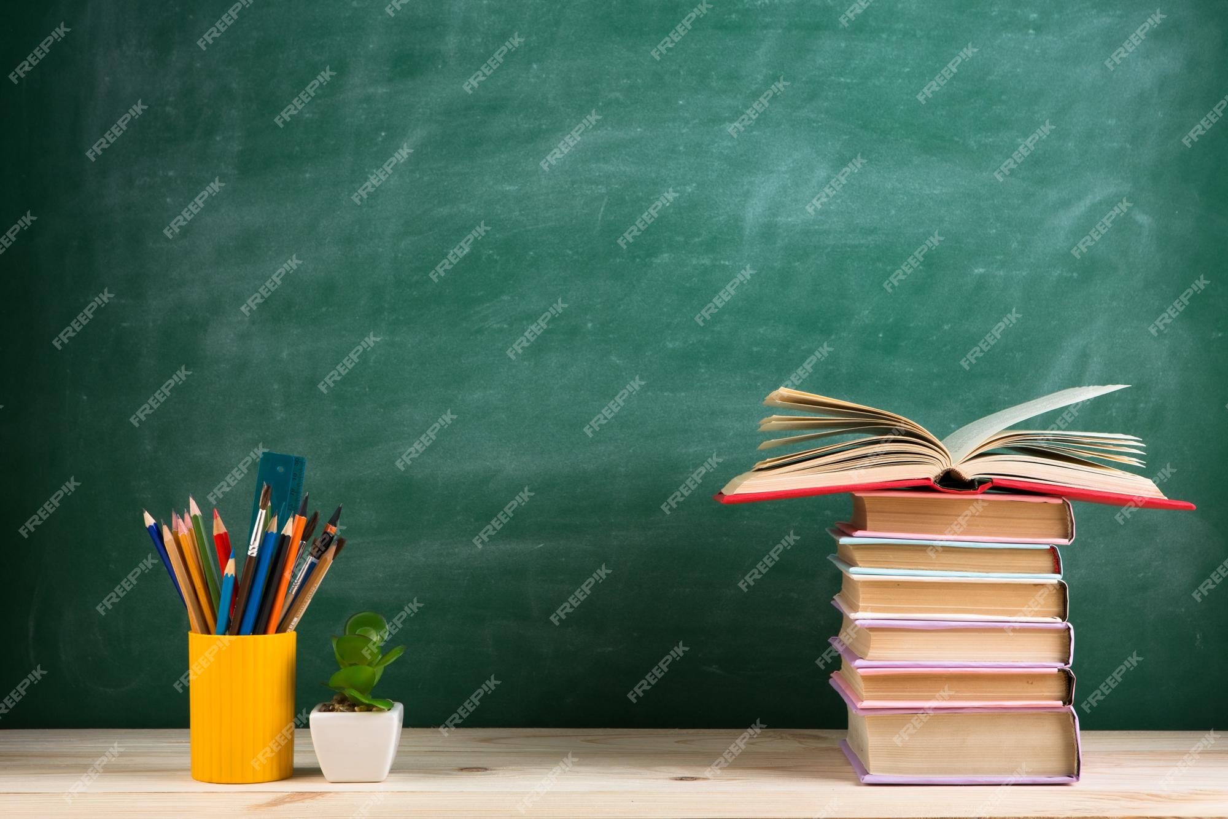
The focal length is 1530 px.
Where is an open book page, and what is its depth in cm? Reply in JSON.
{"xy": [1015, 416], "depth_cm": 101.6}
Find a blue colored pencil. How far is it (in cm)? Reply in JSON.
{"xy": [259, 578], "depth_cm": 98.6}
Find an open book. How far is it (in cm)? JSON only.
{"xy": [944, 458], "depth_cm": 99.6}
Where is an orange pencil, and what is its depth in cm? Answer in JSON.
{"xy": [287, 567], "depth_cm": 99.5}
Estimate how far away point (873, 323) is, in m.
1.215
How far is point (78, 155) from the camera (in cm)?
118.7
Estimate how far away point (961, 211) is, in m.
1.220
